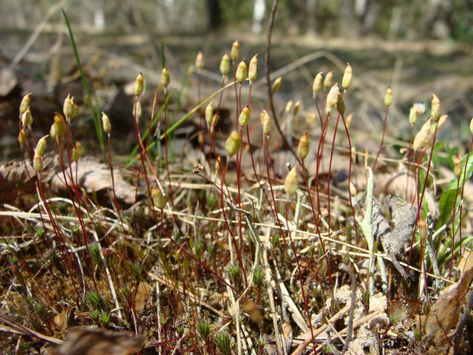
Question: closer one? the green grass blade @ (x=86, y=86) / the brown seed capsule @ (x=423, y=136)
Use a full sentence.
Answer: Comparing the green grass blade @ (x=86, y=86) and the brown seed capsule @ (x=423, y=136), the smaller distance from the camera belongs to the brown seed capsule.

